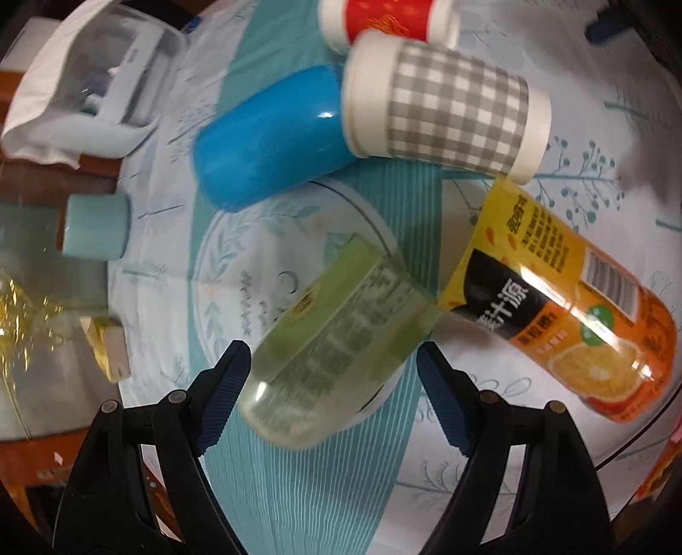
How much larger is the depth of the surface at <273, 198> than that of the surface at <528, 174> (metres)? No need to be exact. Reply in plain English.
That's about 0.12 m.
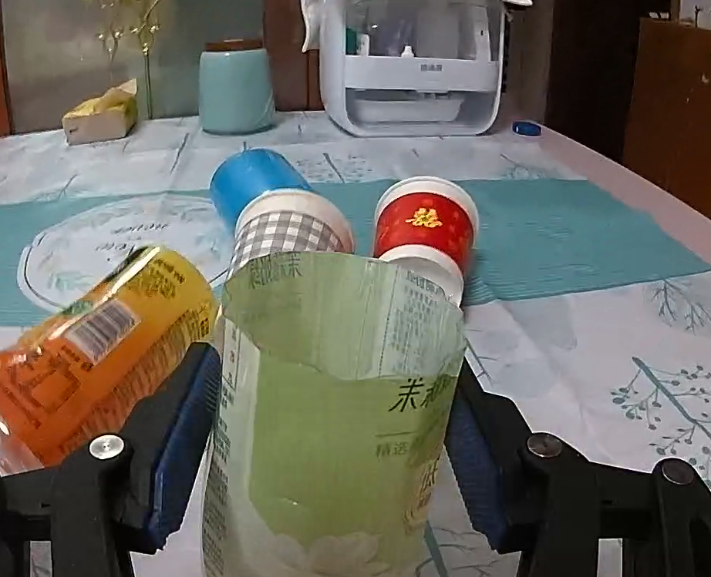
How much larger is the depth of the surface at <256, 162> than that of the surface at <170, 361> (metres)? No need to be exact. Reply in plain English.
That's about 0.15 m.
